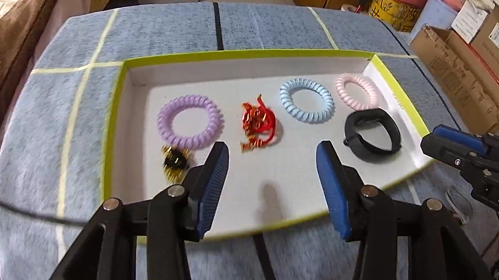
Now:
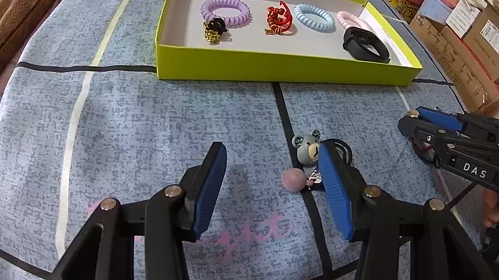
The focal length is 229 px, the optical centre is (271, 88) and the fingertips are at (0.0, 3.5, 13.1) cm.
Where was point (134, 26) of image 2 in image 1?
[86, 156]
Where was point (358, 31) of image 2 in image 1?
[362, 115]
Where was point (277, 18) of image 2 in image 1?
[257, 123]
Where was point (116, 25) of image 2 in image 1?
[69, 153]
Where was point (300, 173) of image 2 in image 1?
out of view
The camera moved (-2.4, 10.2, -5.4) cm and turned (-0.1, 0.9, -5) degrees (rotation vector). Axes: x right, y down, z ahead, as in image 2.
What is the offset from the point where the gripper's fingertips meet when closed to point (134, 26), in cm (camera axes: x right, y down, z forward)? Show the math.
Match in image 1: (86, 156)
Lens distortion: too large to triangulate
Estimated depth ≈ 18.7 cm
Right of the camera ≈ -13.2 cm
Down from the camera ≈ -6.0 cm
Offset = (right, down, depth) - fingertips = (-13.2, -6.0, 18.7) - (0.0, 3.5, 13.1) = (-13.2, -9.5, 5.6) cm
Between the fingers? no
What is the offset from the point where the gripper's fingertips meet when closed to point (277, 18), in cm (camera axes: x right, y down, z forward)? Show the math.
Match in image 1: (257, 123)
Lens distortion: small
With the camera's turn undone = (257, 123) rotated by (0.1, -0.9, 5) degrees = (250, 121)
Shift in y = 121 - 18 = 103 px
Pixels from centre = 121 - 88 = 33 px
Depth = (focal length × move down - pixels from centre × move ahead) / shift = (229 × 10.2 - 33 × (-5.4)) / 103 = (2335.8 - (-178.2)) / 103 = 2514 / 103 = 24.4 cm
Right of the camera ≈ 0.7 cm
Down from the camera ≈ -7.8 cm
Offset = (right, down, depth) - fingertips = (0.7, -7.8, 24.4) - (0.0, 3.5, 13.1) = (0.7, -11.3, 11.3) cm
Between the fingers? no
